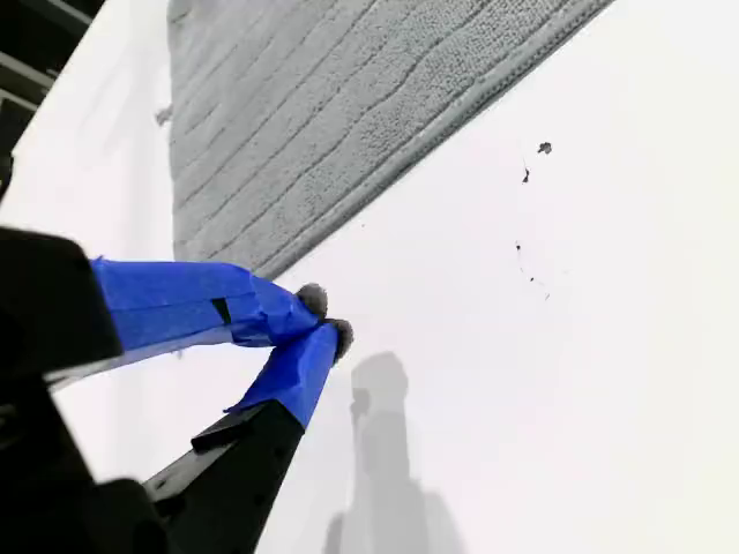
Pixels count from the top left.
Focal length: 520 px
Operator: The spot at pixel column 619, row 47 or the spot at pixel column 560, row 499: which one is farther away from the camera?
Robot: The spot at pixel column 619, row 47
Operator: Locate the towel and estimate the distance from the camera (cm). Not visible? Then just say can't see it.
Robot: column 345, row 104, 22 cm
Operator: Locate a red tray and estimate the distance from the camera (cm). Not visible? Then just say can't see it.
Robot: can't see it
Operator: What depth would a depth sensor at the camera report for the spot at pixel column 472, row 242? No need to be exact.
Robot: 15 cm
